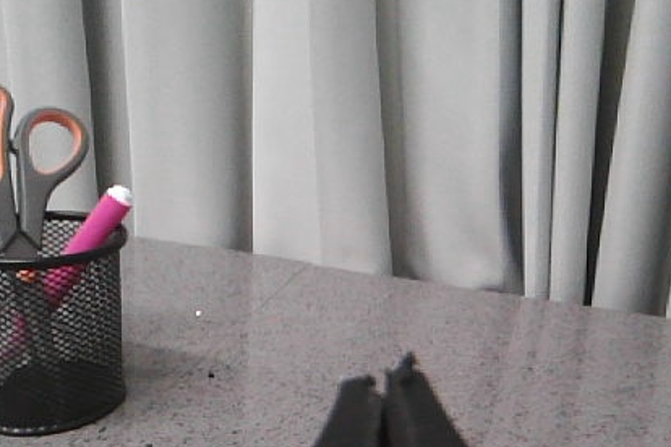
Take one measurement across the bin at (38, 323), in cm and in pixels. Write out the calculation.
Actual size: about 9.6 cm
Edges: (36, 258), (55, 432)
Size in the image = sqrt((55 - 36)^2 + (432 - 258)^2) = 175 px
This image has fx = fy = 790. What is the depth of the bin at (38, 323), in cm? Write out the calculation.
Distance = focal length * actual size / size in the image = 790 * 9.6 / 175 = 43.3 cm
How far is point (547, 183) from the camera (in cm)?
65.3
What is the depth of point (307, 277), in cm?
66.6
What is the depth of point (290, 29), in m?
0.652
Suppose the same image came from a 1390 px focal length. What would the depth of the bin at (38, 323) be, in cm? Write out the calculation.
Distance = focal length * actual size / size in the image = 1390 * 9.6 / 175 = 76.3 cm
